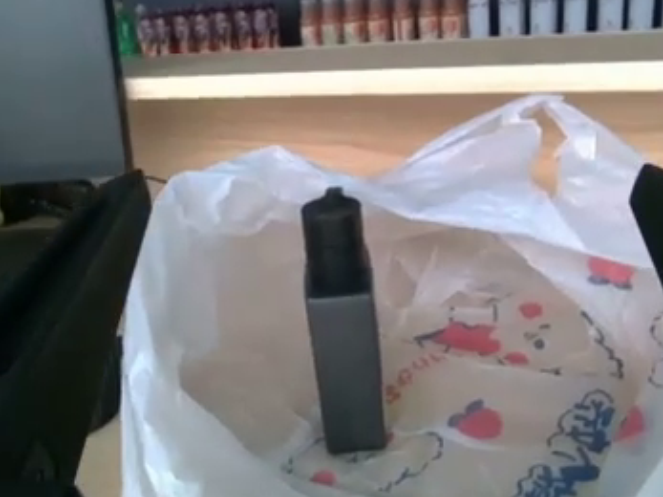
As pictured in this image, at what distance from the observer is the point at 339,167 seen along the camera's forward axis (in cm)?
57.4

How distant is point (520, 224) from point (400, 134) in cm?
23.9

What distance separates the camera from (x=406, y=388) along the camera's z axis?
0.383 meters

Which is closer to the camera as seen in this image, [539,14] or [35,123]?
[35,123]

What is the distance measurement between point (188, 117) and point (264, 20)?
116.8 centimetres

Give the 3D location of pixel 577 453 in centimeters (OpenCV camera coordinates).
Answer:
(12.7, 10.6, 32.4)

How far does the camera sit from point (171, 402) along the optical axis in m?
0.285

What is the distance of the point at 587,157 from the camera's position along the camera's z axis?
13.12 inches

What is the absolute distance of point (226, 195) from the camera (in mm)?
344

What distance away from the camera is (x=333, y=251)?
0.313m

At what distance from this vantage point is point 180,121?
0.620 m

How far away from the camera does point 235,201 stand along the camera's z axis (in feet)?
1.154

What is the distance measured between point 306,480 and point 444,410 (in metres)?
0.088

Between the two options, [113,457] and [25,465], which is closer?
[25,465]

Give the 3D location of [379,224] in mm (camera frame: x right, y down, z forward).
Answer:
(32, -17, 424)

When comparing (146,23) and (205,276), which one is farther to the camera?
(146,23)

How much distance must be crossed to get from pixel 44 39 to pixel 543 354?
0.451 metres
